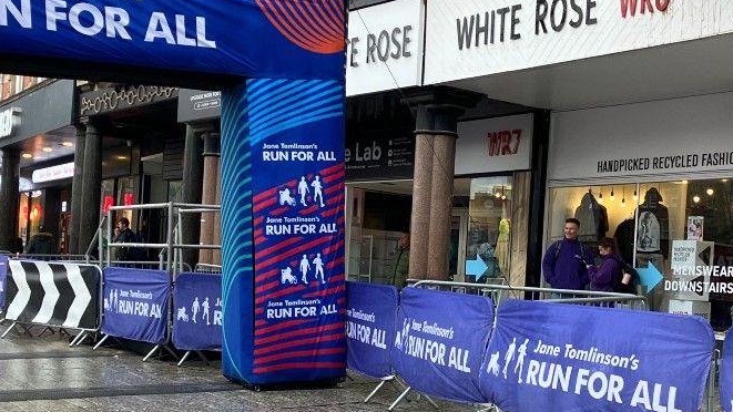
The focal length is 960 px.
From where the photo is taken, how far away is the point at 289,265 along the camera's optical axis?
9.75 m

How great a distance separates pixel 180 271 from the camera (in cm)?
1194

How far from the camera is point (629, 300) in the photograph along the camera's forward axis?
8.22m

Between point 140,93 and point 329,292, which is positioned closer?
point 329,292

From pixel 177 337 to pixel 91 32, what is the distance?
4.12 metres

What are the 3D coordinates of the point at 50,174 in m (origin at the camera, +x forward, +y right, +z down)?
(30.66, -10.24, -1.02)

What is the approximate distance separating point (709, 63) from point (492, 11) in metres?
2.63

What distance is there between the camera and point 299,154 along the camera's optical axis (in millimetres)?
9827

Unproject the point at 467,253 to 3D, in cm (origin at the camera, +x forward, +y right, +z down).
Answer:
(1621, 167, 79)

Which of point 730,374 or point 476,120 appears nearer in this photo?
point 730,374

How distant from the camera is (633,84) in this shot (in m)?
12.4

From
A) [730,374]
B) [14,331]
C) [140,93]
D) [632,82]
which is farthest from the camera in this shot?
[140,93]

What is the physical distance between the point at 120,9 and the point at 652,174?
751 cm

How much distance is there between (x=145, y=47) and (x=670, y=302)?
25.1 feet

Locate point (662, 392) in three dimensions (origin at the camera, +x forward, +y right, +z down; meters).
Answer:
(6.25, 1.87, 1.18)

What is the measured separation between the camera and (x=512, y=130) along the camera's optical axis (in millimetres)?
15074

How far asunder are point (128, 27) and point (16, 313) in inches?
269

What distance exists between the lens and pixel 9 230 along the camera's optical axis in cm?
2835

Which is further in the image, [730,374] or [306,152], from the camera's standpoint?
[306,152]

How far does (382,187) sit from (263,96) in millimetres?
9252

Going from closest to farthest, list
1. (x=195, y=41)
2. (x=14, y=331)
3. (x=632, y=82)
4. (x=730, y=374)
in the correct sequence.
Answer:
(x=730, y=374), (x=195, y=41), (x=632, y=82), (x=14, y=331)

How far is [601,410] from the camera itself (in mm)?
6633

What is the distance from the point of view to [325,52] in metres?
10.1
